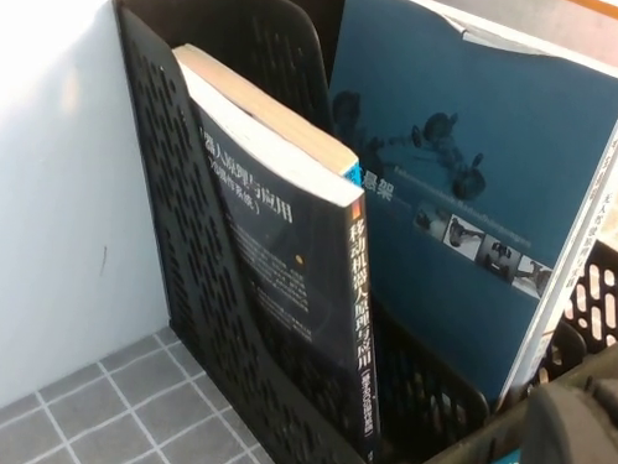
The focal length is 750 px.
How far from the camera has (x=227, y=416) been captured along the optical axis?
0.543 metres

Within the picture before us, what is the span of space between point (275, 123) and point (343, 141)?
17.2 centimetres

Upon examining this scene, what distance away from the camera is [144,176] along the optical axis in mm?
515

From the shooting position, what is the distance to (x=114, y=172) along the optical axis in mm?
504

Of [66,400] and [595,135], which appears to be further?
[66,400]

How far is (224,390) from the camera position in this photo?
554 millimetres

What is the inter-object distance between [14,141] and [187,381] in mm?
226

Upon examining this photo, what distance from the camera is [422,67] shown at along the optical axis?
45.0cm

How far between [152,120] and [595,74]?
24.4 centimetres

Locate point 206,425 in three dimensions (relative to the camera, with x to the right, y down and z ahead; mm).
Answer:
(-74, 140, 537)

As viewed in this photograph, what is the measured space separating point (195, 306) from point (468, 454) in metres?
0.210

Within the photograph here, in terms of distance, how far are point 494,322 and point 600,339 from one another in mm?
149

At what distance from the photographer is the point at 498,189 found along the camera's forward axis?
0.435 m

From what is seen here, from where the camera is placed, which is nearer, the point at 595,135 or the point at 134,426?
the point at 595,135

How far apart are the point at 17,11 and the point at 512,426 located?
1.226ft

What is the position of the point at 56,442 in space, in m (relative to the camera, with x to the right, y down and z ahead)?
(-0.178, 0.149, 0.522)

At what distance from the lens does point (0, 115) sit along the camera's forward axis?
431 millimetres

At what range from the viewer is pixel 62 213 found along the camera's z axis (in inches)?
19.46

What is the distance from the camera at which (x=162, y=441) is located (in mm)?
525

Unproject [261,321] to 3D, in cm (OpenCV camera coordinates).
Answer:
(-2.8, 5.3, 43.9)
